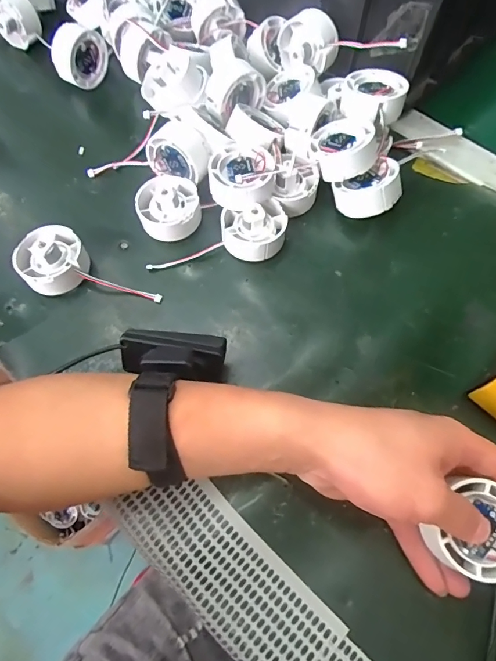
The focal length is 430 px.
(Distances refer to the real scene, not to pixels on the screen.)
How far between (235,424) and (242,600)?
12.0 cm

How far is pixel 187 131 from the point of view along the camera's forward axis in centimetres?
35.7

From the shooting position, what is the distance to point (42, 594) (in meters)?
0.925

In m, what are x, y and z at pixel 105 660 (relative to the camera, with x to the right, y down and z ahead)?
(-0.135, 0.311, 0.395)

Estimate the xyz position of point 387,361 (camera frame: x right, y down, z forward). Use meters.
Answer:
(0.104, 0.023, 0.323)

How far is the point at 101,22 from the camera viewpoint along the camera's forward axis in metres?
0.457

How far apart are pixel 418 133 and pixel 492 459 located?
322mm

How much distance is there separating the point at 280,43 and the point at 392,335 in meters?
0.308

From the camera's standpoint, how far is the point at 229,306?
0.345 metres

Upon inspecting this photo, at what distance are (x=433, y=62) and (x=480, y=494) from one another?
386 millimetres

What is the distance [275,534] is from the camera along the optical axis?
0.896ft

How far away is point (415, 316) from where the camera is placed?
1.107 ft

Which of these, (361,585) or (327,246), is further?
(327,246)

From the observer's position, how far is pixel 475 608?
26.1 centimetres

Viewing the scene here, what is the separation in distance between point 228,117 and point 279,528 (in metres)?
0.349

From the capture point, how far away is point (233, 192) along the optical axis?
0.354 metres

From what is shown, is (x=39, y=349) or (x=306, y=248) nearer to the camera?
(x=39, y=349)

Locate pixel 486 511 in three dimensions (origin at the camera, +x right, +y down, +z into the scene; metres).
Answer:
(0.139, 0.106, 0.254)

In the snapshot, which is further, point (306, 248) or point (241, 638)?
point (306, 248)

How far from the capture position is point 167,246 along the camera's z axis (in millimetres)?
375

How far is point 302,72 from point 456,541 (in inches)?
15.81

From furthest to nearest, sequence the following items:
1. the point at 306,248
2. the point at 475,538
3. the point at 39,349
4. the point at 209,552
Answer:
1. the point at 306,248
2. the point at 39,349
3. the point at 209,552
4. the point at 475,538

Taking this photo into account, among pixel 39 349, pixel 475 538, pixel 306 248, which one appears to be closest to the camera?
pixel 475 538
